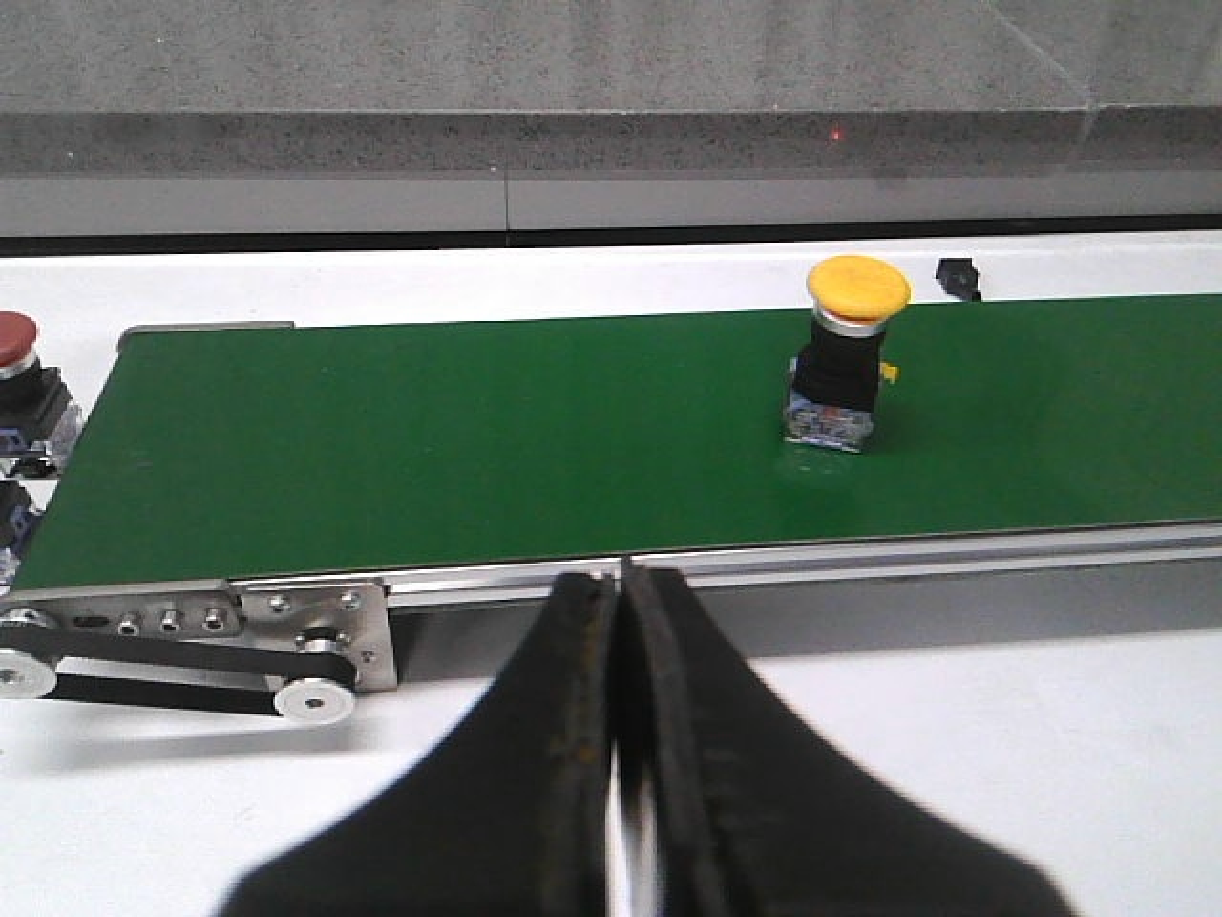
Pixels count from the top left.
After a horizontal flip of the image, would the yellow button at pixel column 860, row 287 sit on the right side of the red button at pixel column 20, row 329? no
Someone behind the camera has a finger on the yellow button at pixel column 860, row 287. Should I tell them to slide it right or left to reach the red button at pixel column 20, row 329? left
